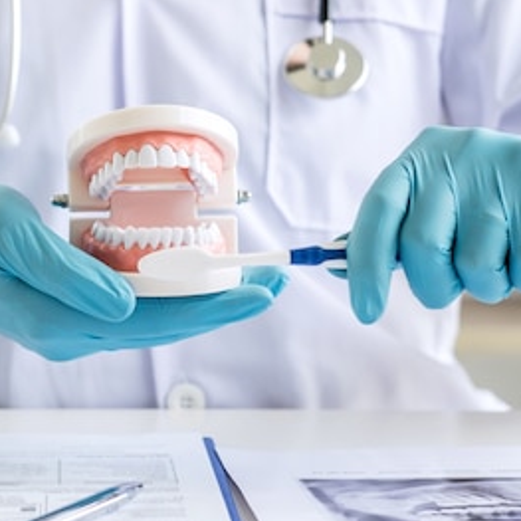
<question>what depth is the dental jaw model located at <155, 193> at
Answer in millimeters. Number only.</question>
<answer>908</answer>
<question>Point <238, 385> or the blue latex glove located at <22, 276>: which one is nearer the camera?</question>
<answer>blue latex glove located at <22, 276></answer>
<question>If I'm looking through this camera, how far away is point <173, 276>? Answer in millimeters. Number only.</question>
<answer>893</answer>
